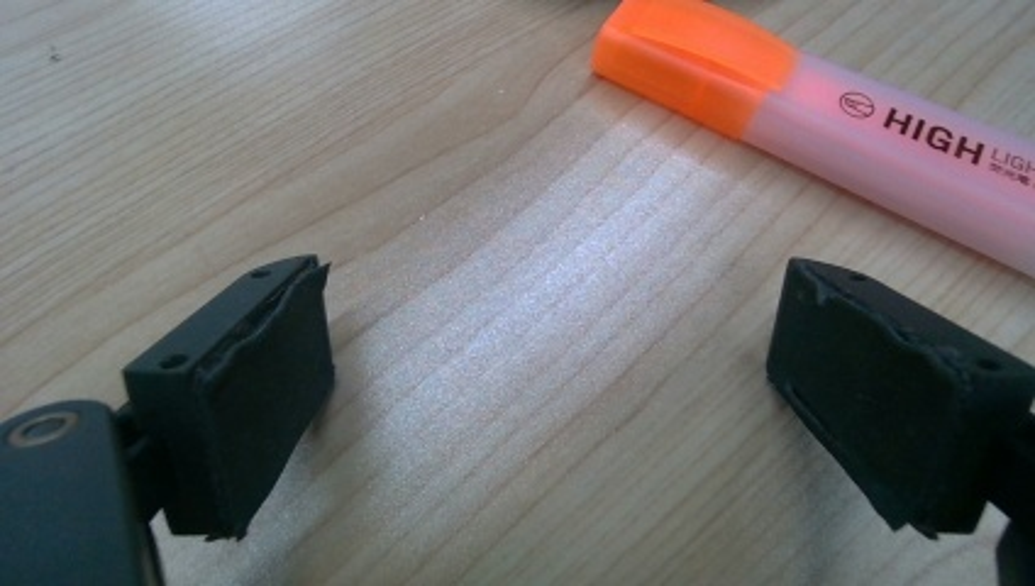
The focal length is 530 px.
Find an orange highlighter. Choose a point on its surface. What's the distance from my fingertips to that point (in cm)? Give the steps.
Where the fingertips would meet: at (564, 302), depth ≈ 11.2 cm
Orange highlighter: at (938, 167), depth ≈ 10.4 cm
Forward = object depth - fingertip depth = 10.4 - 11.2 = -0.8 cm
Right of the fingertips ≈ 7.4 cm
Down from the fingertips ≈ -2.7 cm
Total distance = √(forward² + right² + down²) = √((-0.8)² + 7.4² + (-2.7)²) = 7.9 cm
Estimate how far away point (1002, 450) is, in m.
0.06
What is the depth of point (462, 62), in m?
0.13
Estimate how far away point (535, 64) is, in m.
0.13
